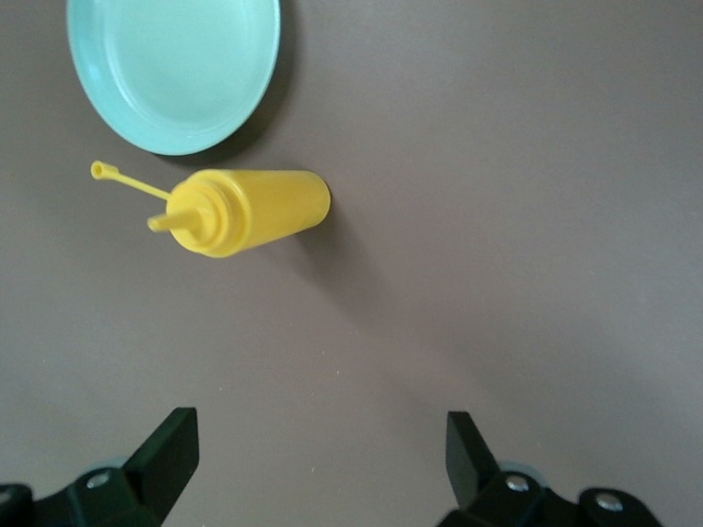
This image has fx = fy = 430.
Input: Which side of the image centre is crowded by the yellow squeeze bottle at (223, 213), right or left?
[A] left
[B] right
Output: A
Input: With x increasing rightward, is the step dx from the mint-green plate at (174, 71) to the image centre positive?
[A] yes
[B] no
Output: A
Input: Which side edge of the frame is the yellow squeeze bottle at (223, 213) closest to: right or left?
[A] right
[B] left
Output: B
